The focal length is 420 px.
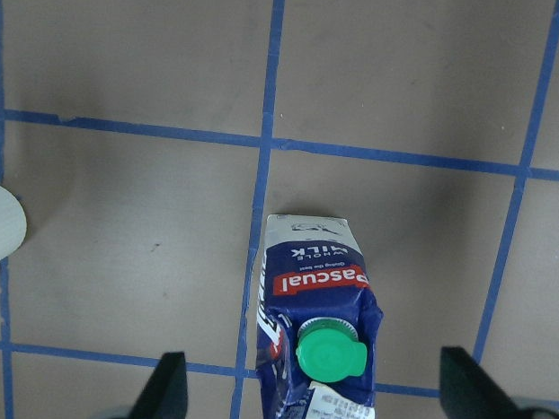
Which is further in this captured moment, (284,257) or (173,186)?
(173,186)

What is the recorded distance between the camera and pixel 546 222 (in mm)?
390

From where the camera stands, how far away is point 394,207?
390 mm

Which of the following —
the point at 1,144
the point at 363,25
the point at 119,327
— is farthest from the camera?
the point at 119,327

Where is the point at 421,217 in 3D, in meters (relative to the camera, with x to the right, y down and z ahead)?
(0.135, 0.008, 0.392)

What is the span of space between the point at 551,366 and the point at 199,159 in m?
0.414

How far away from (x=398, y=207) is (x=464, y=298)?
11.6 cm

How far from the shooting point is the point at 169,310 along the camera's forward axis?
1.381 feet

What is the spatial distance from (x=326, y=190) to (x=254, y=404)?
243mm

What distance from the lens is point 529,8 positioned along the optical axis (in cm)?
34.6

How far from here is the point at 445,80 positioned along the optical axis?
36.2 centimetres

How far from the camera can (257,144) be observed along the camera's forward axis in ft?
1.243

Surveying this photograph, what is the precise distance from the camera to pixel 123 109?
1.227 ft

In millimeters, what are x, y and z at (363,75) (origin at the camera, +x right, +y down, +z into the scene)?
(74, -118, 362)

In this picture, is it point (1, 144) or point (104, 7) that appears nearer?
point (104, 7)

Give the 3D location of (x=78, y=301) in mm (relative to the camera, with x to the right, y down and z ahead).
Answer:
(-202, 92, 421)

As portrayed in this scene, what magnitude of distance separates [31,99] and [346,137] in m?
0.286

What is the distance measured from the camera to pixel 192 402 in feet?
1.464

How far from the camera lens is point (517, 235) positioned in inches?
15.50

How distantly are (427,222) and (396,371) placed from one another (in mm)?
162

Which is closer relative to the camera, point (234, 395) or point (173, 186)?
point (173, 186)

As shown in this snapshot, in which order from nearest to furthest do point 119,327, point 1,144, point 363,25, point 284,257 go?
point 284,257 → point 363,25 → point 1,144 → point 119,327

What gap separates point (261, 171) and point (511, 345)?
0.310 m
